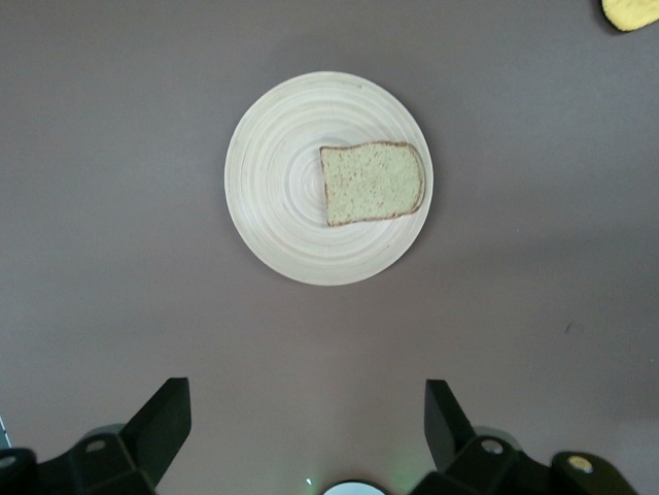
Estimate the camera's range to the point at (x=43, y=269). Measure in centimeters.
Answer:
Roughly 67.7 cm from the viewpoint.
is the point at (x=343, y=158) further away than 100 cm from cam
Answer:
No.
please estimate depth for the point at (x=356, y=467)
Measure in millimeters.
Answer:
Somewhere near 699 mm.
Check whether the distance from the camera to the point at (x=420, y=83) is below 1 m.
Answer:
Yes.
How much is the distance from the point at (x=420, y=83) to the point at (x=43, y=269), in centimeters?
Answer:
About 68.6 cm apart.
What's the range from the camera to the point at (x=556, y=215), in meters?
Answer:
Close to 0.587 m.
